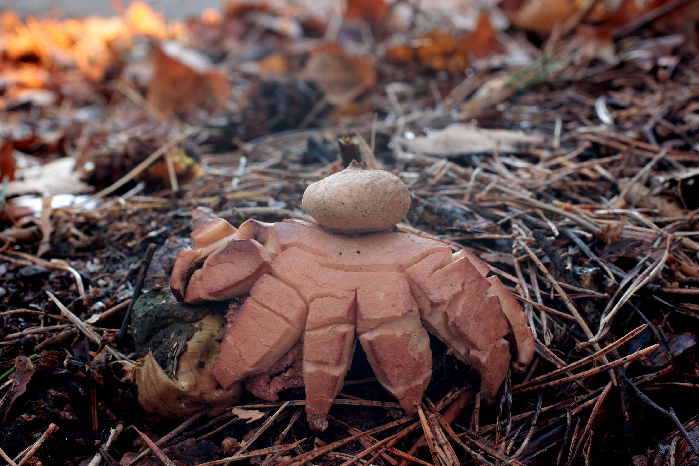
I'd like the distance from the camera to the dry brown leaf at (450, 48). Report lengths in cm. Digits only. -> 29.7
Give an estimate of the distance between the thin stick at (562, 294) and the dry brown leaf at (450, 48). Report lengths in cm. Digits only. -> 21.0
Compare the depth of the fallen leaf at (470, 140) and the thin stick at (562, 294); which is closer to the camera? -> thin stick
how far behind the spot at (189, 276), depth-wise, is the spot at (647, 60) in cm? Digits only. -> 13.6
